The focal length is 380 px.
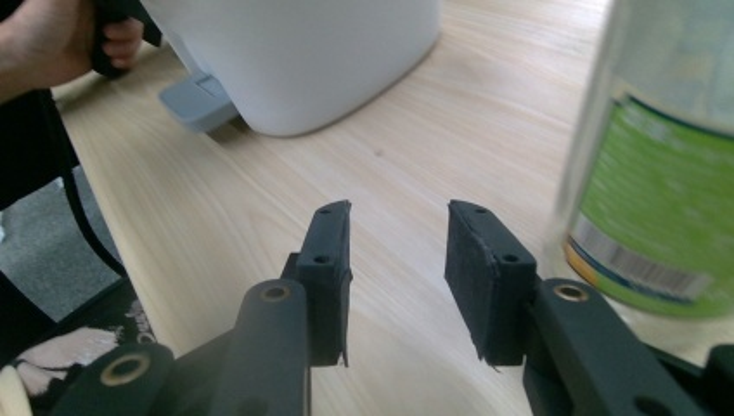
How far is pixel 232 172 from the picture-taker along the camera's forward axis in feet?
0.809

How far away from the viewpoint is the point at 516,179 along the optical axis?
19.4 centimetres

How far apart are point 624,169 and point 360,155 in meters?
0.160

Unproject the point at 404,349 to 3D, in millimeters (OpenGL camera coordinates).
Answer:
(15, -58, -153)

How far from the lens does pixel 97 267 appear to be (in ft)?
3.930

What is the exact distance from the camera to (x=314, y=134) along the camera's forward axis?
253mm

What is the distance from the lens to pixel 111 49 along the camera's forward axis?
363mm

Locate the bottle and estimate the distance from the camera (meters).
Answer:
[658,182], 0.080 meters

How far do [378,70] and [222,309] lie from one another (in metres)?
0.174

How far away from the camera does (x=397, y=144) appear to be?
0.229 m

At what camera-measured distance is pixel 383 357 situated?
15.2 centimetres

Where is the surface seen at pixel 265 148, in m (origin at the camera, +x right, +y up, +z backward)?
(-0.068, 0.040, -0.255)

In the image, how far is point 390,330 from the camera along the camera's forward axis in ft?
0.521

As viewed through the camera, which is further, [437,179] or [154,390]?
[437,179]

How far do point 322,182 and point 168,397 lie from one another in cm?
17.2

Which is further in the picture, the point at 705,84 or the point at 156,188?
the point at 156,188

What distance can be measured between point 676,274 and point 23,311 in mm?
533
